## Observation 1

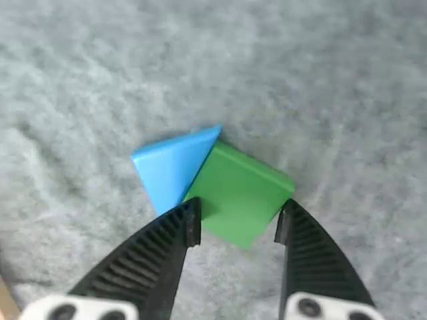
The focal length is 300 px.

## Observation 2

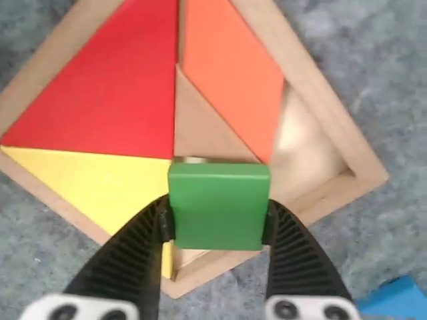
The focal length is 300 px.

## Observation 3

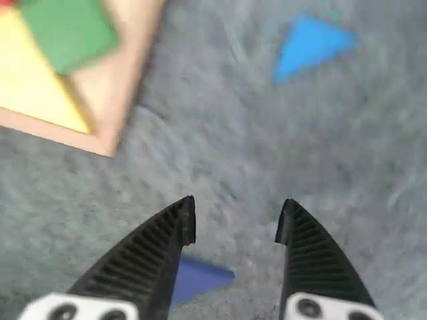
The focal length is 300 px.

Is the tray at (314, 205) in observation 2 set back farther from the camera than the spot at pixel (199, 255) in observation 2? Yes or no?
No
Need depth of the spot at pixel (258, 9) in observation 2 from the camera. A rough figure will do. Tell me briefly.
It's 10 centimeters away.
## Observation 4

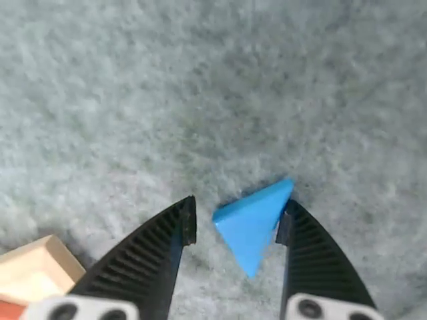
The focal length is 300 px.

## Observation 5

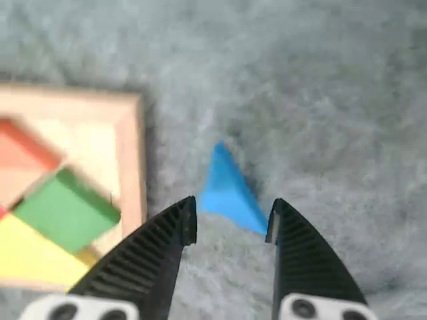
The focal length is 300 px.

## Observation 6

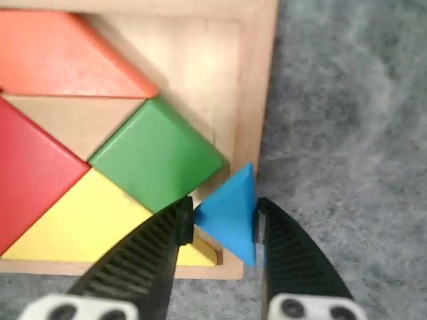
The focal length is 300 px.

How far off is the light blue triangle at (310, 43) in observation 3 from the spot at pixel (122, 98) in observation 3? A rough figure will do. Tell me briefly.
Estimated: 10 centimeters.
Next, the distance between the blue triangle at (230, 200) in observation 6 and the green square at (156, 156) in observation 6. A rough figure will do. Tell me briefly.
Estimated: 3 centimeters.
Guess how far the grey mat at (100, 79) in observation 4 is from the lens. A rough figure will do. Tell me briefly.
Somewhere near 11 centimeters.
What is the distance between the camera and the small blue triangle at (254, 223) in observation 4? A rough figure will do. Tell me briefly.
Its depth is about 12 centimeters.
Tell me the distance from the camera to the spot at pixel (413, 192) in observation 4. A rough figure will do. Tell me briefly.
12 centimeters, roughly.
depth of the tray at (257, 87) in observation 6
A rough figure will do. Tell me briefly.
That's 10 centimeters.
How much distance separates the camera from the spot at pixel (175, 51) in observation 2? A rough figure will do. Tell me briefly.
Close to 10 centimeters.
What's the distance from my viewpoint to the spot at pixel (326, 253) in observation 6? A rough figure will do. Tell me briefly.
15 centimeters from the camera.
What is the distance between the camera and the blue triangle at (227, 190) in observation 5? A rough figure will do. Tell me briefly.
Roughly 13 centimeters from the viewpoint.
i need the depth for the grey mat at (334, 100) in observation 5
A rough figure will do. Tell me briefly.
Depth: 12 centimeters.
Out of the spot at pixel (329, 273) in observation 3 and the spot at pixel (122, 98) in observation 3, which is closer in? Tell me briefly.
Closer: the spot at pixel (329, 273) in observation 3
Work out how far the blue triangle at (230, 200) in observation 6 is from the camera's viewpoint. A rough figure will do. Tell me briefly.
11 centimeters or so.
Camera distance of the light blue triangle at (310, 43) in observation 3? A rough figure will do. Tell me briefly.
Looks like 16 centimeters.
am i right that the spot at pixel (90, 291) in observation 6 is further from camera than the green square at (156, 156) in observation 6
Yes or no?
No
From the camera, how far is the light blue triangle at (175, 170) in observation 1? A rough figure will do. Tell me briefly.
Somewhere near 11 centimeters.
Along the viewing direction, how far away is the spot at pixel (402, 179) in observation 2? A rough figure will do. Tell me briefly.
Roughly 13 centimeters from the viewpoint.
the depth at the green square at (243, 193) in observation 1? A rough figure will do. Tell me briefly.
Maybe 11 centimeters.
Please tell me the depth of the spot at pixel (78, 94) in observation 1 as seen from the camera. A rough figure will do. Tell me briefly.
It's 11 centimeters away.
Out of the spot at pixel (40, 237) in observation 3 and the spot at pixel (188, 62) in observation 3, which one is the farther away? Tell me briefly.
The spot at pixel (40, 237) in observation 3 is deeper.
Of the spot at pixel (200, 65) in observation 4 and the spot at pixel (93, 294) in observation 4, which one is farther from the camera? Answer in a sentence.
The more distant is the spot at pixel (200, 65) in observation 4.
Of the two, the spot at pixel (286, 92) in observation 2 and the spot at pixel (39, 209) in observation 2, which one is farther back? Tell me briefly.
Probably the spot at pixel (39, 209) in observation 2.
